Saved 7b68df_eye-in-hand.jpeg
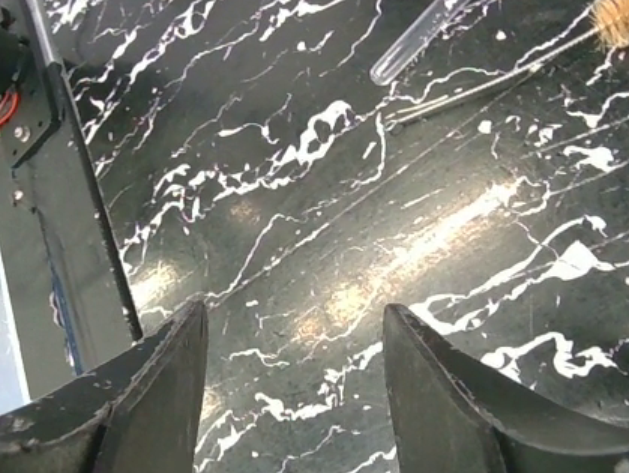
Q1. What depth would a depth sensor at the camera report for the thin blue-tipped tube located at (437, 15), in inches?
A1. 12.6 in.

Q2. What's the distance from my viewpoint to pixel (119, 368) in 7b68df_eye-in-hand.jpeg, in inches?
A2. 3.9 in.

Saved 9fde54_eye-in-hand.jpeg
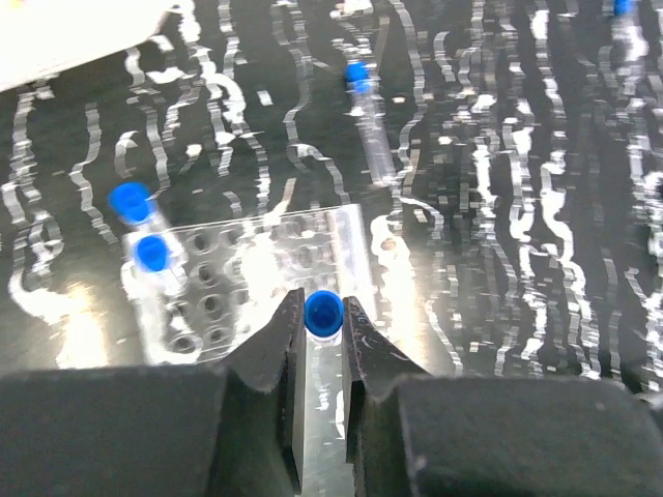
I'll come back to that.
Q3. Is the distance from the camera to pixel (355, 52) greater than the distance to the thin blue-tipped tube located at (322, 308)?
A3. Yes.

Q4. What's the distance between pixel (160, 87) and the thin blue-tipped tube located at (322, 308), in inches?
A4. 7.7 in.

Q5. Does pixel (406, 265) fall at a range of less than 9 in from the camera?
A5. No.

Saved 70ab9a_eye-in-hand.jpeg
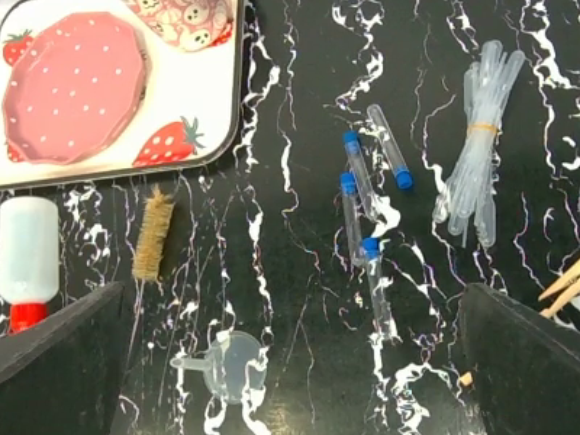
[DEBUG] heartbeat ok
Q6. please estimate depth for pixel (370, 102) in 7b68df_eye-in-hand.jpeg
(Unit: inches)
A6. 13.2 in.

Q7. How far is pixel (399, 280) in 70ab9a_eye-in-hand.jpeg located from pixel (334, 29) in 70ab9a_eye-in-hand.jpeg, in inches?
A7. 10.4 in.

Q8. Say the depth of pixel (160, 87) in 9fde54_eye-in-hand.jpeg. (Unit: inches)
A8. 9.7 in.

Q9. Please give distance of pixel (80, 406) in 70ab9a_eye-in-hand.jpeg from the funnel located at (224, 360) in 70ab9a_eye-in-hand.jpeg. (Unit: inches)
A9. 16.6 in.

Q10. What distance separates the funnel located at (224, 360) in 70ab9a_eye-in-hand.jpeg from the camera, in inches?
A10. 20.6 in.

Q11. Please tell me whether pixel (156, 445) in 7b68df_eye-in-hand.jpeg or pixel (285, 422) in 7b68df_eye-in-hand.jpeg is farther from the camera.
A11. Pixel (285, 422) in 7b68df_eye-in-hand.jpeg.

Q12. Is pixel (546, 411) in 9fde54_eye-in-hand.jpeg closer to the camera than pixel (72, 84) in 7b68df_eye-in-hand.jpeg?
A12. Yes.

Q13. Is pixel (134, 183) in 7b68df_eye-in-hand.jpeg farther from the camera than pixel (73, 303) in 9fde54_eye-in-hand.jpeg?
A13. Yes.

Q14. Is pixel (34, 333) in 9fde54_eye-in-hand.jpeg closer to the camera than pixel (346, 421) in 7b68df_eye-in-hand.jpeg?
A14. Yes.

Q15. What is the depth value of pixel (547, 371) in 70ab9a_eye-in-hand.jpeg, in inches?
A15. 3.8 in.

